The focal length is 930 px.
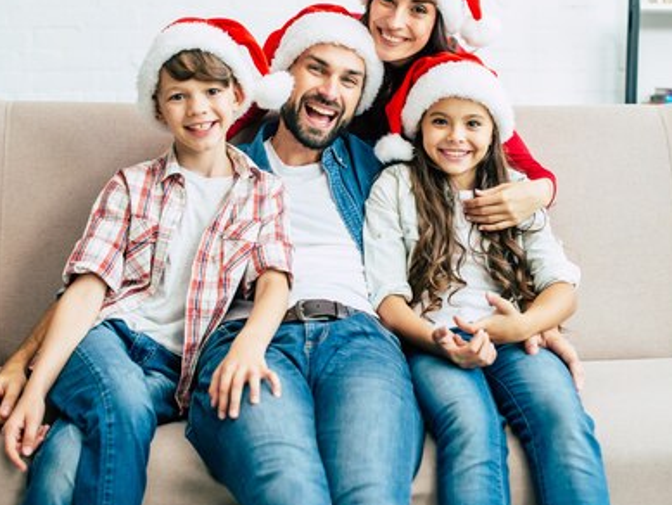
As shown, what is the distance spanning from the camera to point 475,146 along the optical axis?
5.85 feet

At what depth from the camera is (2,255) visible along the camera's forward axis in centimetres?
180

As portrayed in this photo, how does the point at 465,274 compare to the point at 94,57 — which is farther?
the point at 94,57

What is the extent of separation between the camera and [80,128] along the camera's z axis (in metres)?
1.89

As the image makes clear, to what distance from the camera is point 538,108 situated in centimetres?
202

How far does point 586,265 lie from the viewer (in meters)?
1.90

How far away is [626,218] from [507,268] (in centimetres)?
38

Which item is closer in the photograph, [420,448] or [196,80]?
[420,448]

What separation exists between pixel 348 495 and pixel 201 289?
0.47m

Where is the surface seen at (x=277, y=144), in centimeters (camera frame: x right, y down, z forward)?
(-12, -22, 190)

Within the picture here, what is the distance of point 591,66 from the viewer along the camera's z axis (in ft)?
12.8

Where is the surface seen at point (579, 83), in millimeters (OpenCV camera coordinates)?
(1018, -704, 3898)

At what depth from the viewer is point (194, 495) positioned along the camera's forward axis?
52.2 inches

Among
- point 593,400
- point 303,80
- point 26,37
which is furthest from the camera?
point 26,37

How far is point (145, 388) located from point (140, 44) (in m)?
2.66

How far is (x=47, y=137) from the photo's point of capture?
188cm

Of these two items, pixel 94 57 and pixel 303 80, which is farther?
pixel 94 57

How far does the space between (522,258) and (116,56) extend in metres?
2.54

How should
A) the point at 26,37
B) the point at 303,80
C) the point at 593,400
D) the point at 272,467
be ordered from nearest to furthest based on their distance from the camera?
1. the point at 272,467
2. the point at 593,400
3. the point at 303,80
4. the point at 26,37

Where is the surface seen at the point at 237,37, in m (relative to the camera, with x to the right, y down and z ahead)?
(-0.20, -0.43, 1.84)

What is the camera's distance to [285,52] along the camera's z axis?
193 centimetres

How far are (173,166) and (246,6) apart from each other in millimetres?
2292

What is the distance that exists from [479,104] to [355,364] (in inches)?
24.9
